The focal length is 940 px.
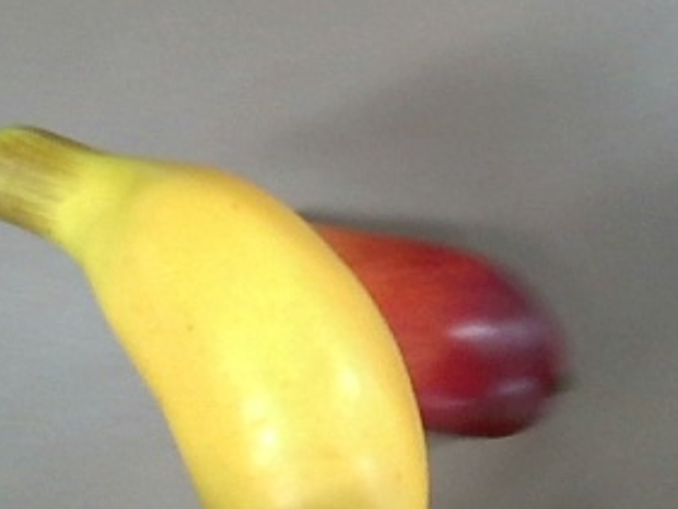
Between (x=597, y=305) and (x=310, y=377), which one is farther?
(x=597, y=305)

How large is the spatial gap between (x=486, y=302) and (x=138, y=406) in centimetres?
14.3

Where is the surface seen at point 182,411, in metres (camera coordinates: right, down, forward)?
(-0.024, 0.024, 0.144)

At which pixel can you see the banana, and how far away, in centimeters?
[252, 365], 13.7 centimeters

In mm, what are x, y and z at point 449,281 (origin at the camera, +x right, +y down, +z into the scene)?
(37, 9, 308)

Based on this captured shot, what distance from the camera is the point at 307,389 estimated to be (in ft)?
0.45

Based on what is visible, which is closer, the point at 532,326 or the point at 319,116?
the point at 532,326

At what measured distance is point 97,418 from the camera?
362 mm

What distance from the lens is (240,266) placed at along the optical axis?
0.14 m

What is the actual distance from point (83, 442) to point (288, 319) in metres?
0.25

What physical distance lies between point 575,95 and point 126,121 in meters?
0.17

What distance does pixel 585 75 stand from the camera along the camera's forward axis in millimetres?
352

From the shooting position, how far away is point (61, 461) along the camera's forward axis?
363 mm

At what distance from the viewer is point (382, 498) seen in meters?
0.14

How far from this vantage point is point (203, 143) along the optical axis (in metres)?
0.36

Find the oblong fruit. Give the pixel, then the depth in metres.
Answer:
[454,336], 0.302 metres

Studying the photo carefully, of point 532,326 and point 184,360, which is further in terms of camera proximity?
point 532,326

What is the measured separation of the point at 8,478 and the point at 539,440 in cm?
20.5

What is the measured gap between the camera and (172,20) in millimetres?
355
